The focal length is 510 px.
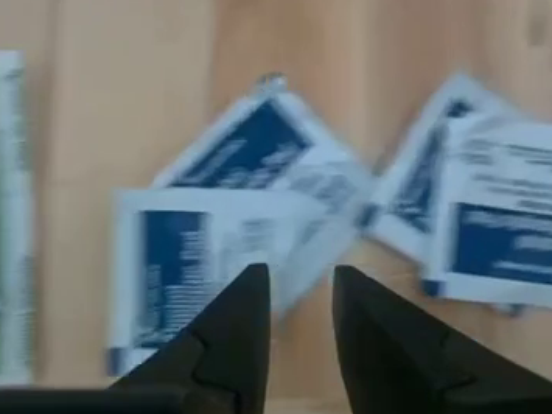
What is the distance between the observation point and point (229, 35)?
0.474ft

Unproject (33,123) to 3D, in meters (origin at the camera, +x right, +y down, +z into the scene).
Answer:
(-0.069, -0.024, 0.139)

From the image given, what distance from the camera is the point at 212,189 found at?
13.9cm

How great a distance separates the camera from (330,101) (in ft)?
0.47

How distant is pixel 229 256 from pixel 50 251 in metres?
0.05

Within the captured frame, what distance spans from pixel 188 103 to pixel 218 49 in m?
0.02

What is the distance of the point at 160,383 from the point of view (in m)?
0.06

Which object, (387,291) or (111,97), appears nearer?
(387,291)

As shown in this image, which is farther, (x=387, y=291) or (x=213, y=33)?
(x=213, y=33)

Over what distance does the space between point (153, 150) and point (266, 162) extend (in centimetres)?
3.2

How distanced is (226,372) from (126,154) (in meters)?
0.09

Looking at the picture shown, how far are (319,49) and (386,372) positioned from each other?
9.9 centimetres

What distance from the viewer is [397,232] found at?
14.0 cm

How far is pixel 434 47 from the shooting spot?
0.15m

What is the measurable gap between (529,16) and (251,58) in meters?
0.08

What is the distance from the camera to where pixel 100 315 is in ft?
0.45

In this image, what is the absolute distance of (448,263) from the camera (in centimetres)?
14.0

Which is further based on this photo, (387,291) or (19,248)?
(19,248)

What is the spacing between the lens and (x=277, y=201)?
140 mm

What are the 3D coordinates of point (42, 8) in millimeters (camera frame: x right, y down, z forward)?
(-68, -58, 142)

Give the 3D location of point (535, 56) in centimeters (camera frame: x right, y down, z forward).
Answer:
(7.6, -4.4, 14.9)
